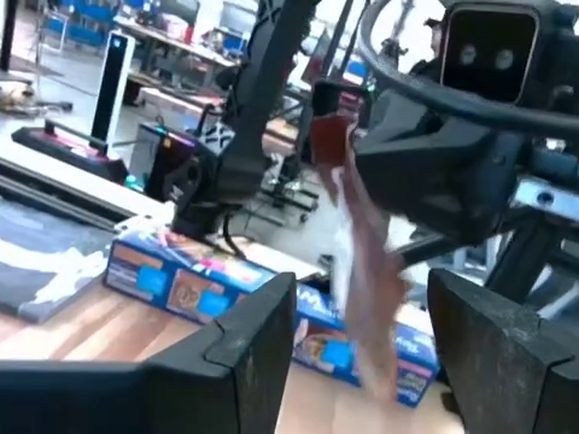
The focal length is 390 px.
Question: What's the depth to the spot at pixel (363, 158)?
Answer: 5.6 in.

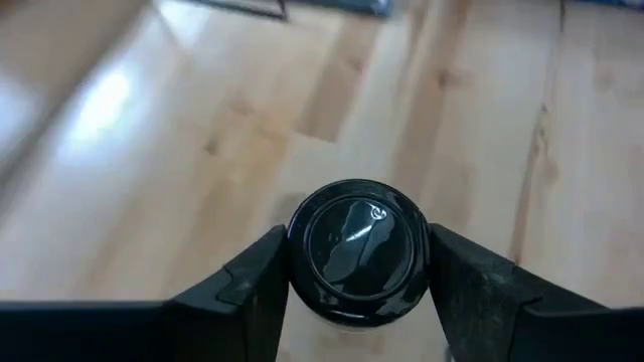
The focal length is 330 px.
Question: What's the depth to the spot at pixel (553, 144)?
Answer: 11.8 in.

